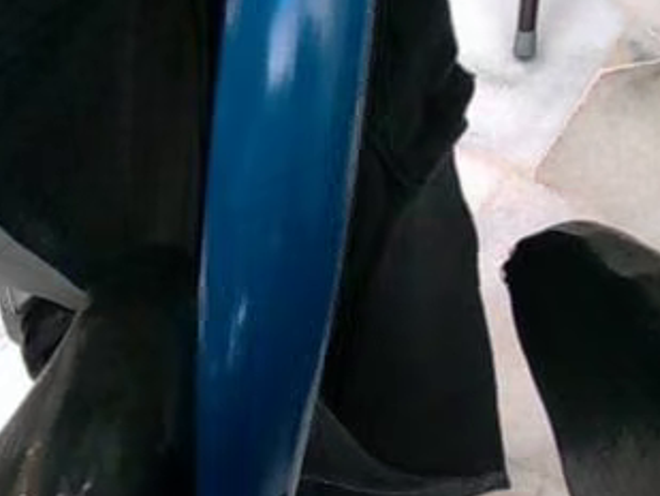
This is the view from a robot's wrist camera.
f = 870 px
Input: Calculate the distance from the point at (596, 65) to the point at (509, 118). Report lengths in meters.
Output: about 0.13 m
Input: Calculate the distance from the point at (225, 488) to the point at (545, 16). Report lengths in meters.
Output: about 1.05 m
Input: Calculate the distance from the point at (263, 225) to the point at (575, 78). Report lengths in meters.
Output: about 1.00 m
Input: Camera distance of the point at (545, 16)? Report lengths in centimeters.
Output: about 104 cm
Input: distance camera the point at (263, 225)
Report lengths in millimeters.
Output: about 66 mm
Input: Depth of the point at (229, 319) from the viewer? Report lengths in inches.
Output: about 3 in
